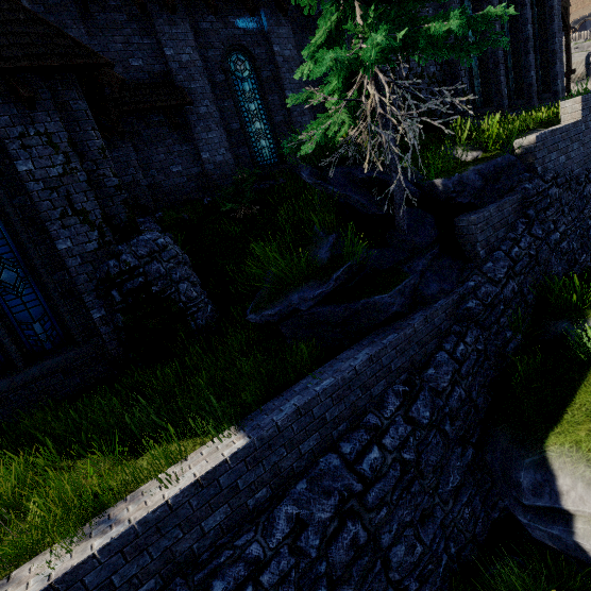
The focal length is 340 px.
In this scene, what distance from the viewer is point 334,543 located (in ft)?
15.2

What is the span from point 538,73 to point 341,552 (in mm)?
21622

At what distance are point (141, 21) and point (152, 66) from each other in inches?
45.6

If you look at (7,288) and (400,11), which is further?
(7,288)

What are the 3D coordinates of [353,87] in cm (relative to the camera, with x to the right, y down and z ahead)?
(110, -391, 628)

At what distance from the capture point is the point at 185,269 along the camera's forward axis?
789 centimetres

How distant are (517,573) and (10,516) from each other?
6.98 m

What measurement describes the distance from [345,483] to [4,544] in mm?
4148

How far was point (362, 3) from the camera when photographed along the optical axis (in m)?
5.94

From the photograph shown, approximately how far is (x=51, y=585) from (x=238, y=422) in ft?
7.55

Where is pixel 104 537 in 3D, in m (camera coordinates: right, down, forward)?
(-2.00, 2.54, 3.73)

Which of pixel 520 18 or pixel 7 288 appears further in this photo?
pixel 520 18

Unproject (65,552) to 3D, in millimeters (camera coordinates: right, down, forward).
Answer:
(-2352, 2634, 3657)

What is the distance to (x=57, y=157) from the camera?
6606mm

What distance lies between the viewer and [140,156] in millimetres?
10213

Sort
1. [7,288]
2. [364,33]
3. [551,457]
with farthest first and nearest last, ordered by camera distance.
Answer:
[7,288] > [364,33] > [551,457]

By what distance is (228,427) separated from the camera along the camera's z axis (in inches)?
182

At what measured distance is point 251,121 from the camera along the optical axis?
39.2 feet

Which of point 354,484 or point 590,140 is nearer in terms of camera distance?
point 354,484

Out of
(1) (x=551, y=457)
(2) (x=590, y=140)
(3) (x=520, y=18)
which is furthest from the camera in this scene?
(3) (x=520, y=18)

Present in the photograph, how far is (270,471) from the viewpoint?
4668mm

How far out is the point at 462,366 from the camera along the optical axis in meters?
6.39

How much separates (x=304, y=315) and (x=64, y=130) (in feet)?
18.9
